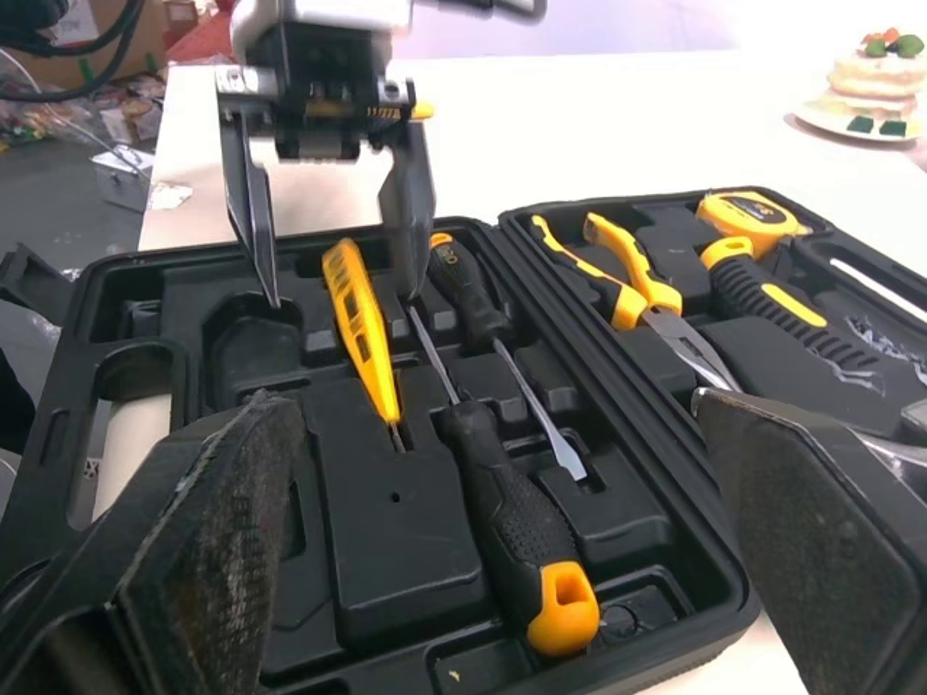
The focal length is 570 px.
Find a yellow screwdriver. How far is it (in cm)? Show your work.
Position in the image: (358, 317)
Edges: (349, 353), (385, 341)
Size in the image = √((385 − 349)² + (353 − 341)²) = 38 px
Real size ≈ 1.5 cm
Distance = focal length × real size / size in the image = 570 × 1.5 / 38 = 22.5 cm
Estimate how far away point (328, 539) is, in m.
0.166
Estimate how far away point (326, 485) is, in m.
0.174
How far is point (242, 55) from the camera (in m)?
0.215
